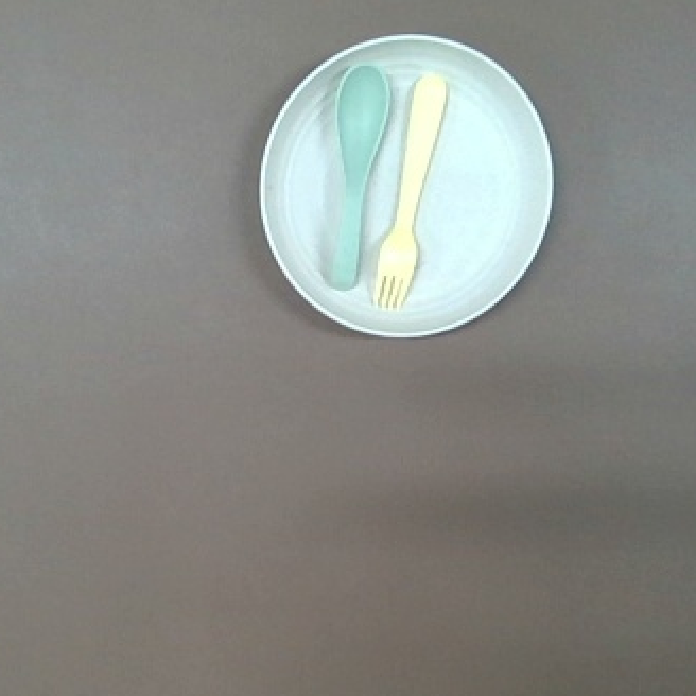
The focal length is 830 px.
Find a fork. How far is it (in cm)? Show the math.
Position in the image: (397, 257)
Opposite edges: (389, 309), (430, 75)
Size in the image = √((430 - 389)² + (309 - 75)²) = 238 px
True size ≈ 16.0 cm
Distance = focal length × true size / size in the image = 830 × 16.0 / 238 = 55.8 cm
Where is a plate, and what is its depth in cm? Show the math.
Position in the image: (486, 194)
Opposite edges: (406, 37), (406, 336)
Size in the image = 336 - 37 = 299 px
True size ≈ 20.1 cm
Distance = focal length × true size / size in the image = 830 × 20.1 / 299 = 55.8 cm
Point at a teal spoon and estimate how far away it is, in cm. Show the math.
Position in the image: (366, 90)
Opposite edges: (355, 281), (365, 67)
Size in the image = √((365 - 355)² + (281 - 67)²) = 214 px
True size ≈ 14.2 cm
Distance = focal length × true size / size in the image = 830 × 14.2 / 214 = 55.1 cm
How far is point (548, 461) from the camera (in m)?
0.619
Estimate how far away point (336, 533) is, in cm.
63.0
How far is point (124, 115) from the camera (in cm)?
57.4
